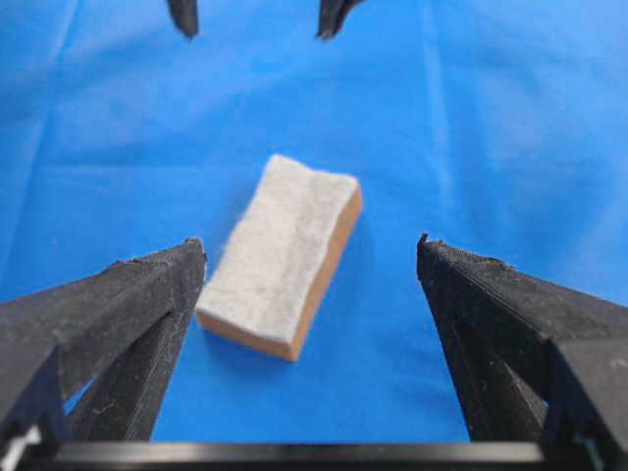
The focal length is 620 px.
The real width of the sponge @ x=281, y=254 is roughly 6 cm.
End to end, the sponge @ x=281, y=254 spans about 11 cm.
